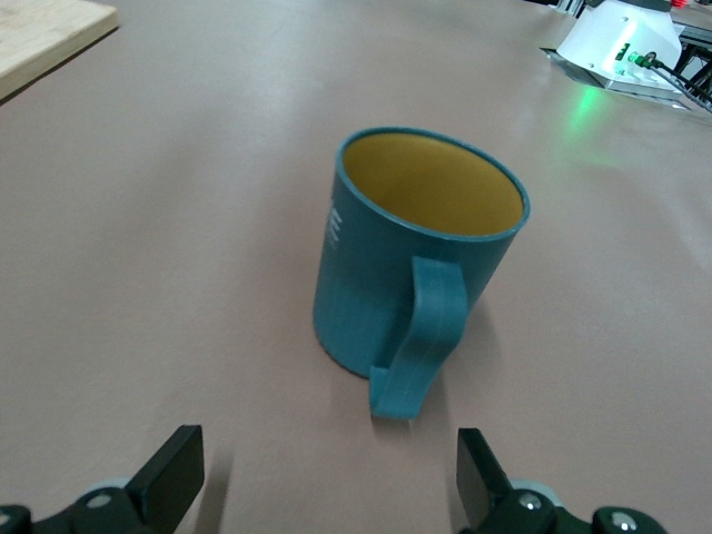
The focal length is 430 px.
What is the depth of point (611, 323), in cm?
27.3
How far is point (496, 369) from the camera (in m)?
0.226
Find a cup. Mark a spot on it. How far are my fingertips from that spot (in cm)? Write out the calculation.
Where the fingertips would meet: pixel (332, 434), depth: about 16.4 cm
Cup: pixel (428, 211), depth: about 21.8 cm
Ahead = object depth - fingertip depth = 21.8 - 16.4 = 5.4 cm
Right of the fingertips: about 4.5 cm
Down from the fingertips: about -9.3 cm
Distance = sqrt(ahead^2 + right^2 + down^2) = sqrt(5.4^2 + 4.5^2 + (-9.3)^2) = 11.7 cm
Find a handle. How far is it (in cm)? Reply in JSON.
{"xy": [398, 386], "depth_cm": 16.2}
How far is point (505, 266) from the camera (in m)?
0.294
